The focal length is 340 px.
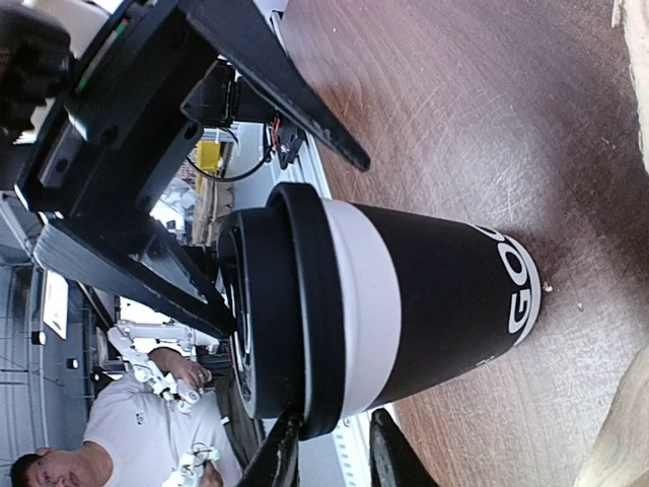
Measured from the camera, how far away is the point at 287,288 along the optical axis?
0.08 meters

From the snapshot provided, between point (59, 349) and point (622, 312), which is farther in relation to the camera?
point (59, 349)

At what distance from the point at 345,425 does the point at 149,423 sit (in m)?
0.86

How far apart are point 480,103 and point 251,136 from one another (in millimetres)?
508

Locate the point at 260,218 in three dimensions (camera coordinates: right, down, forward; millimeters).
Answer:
(-19, -6, 94)

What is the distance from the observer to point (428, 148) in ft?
0.67

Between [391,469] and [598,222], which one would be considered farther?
[598,222]

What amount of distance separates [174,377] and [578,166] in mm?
1020

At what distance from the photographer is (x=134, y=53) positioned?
3.27 inches

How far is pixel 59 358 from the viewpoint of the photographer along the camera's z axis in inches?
139.78

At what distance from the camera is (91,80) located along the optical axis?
86 millimetres

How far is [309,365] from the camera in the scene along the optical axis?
0.08 metres

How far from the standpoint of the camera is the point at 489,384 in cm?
16.3

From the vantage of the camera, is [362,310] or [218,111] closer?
[362,310]

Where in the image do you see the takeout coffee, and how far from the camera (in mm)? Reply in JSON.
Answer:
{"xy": [406, 304], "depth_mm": 90}

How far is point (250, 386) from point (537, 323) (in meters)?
0.13

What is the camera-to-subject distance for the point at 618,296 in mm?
102

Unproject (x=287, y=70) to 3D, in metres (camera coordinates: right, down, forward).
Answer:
(-0.012, -0.049, 0.091)
